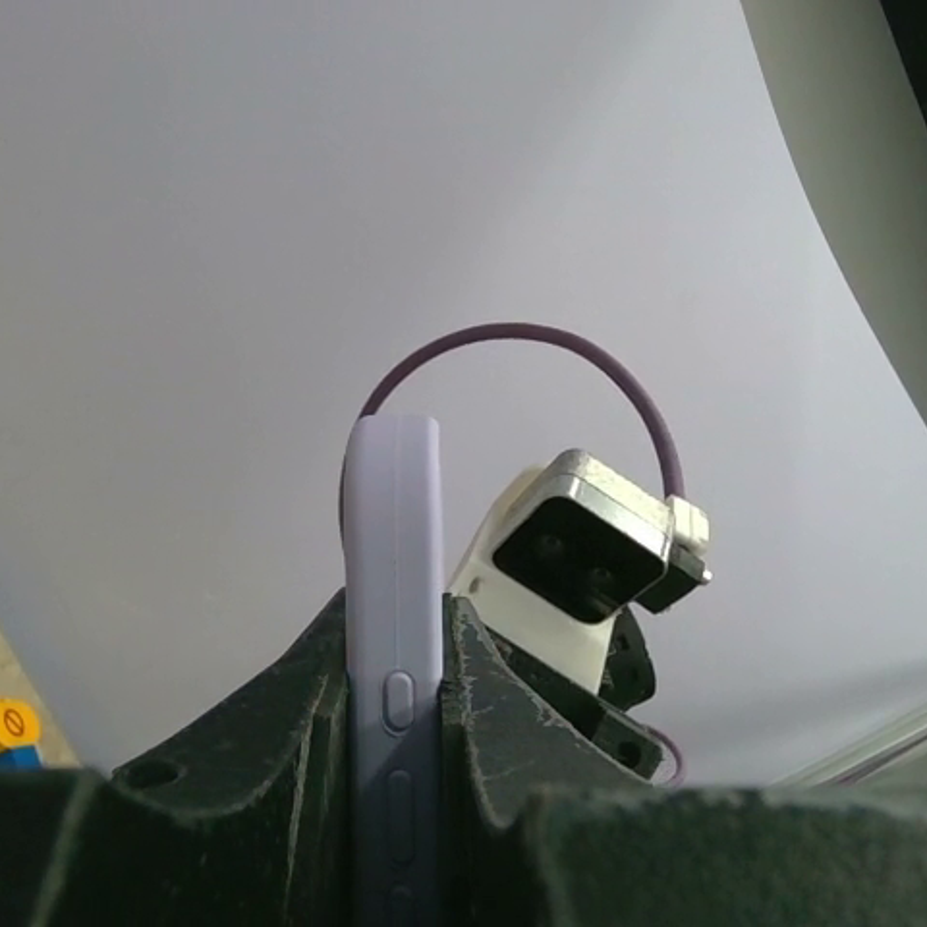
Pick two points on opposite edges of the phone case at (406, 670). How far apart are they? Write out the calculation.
Real size ≈ 1.2 cm
Endpoints: (346, 670), (443, 670)
Size in pixels = 443 - 346 = 97 px
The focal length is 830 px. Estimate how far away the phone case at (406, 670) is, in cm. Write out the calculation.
Distance from the camera = focal length · real size / size in pixels = 830 · 1.2 / 97 = 10.3 cm
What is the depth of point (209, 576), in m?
0.812
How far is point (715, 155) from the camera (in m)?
0.820
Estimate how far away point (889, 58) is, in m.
2.199
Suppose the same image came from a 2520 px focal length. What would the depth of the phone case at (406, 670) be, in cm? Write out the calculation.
Distance from the camera = focal length · real size / size in pixels = 2520 · 1.2 / 97 = 31.2 cm
